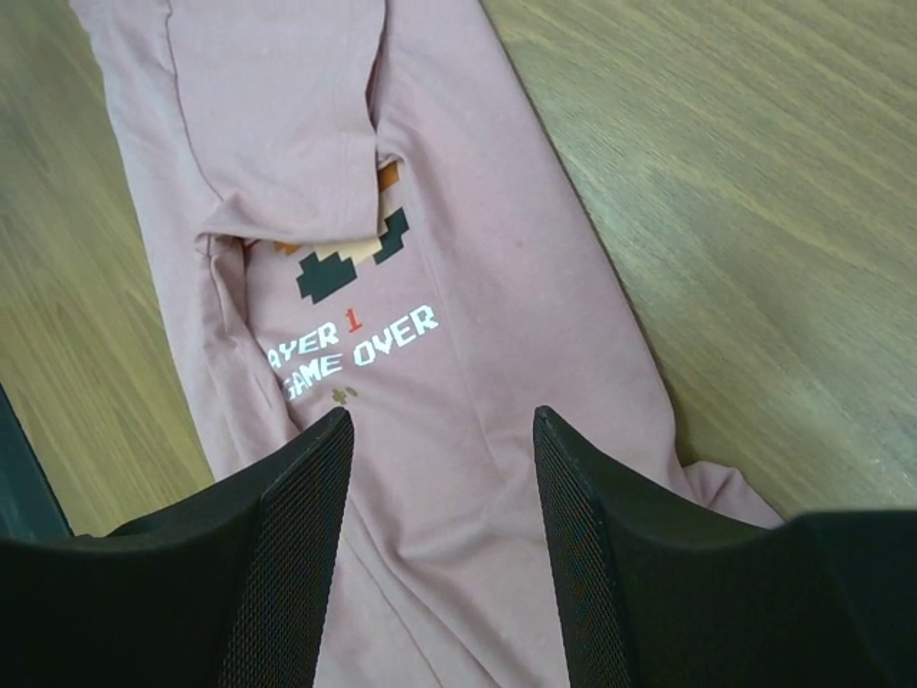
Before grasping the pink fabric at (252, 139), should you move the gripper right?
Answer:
no
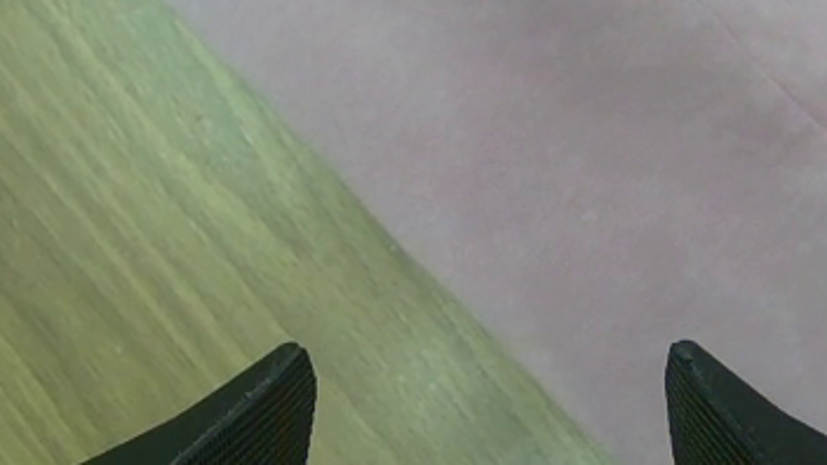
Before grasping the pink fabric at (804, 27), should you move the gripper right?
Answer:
yes
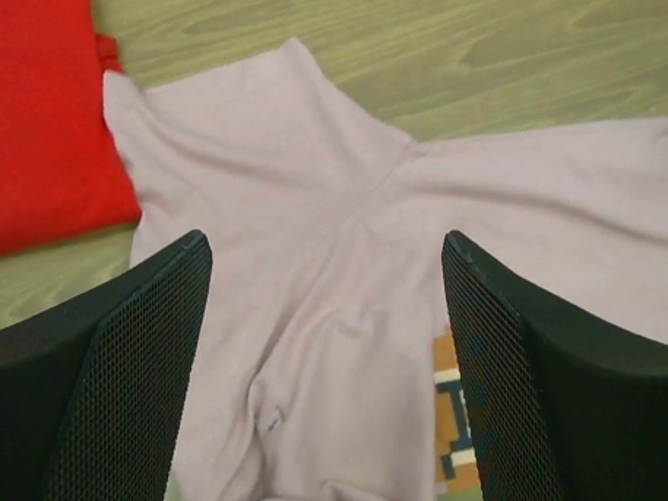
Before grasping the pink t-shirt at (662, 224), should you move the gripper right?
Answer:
yes
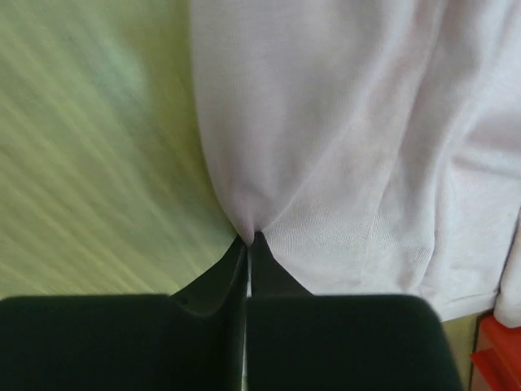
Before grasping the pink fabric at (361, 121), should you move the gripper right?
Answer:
yes
